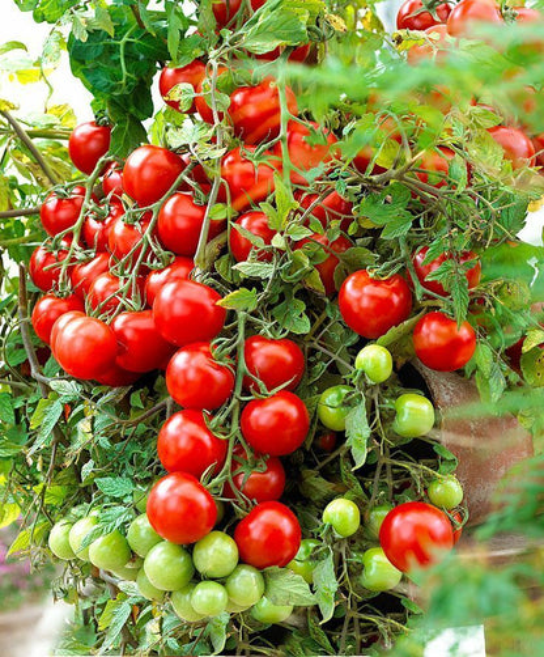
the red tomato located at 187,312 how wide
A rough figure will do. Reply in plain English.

About 4 cm across.

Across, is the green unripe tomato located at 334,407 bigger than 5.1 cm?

No.

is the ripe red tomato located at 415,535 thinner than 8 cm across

Yes.

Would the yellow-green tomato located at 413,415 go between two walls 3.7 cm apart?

Yes.

